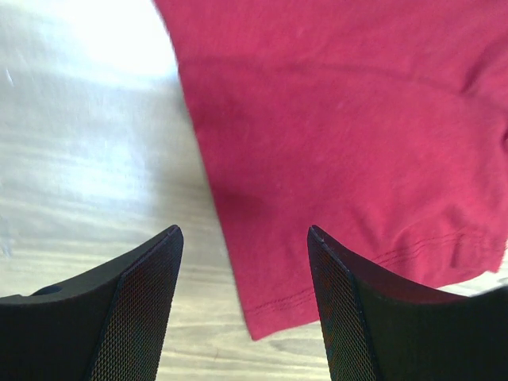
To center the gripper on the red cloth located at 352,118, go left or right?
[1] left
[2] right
[2]
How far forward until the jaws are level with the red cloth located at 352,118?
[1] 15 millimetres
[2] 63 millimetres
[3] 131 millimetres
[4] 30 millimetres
[2]
